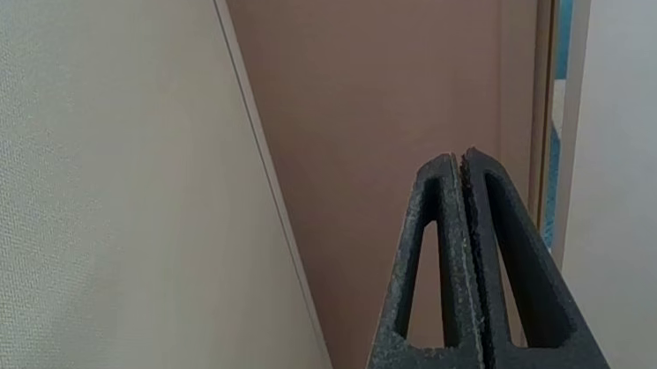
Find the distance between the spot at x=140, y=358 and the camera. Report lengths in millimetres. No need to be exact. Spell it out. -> three hundred forty-five millimetres
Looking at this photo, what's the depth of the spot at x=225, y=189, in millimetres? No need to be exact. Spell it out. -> four hundred ninety-four millimetres
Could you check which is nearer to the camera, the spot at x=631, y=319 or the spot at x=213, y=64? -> the spot at x=213, y=64
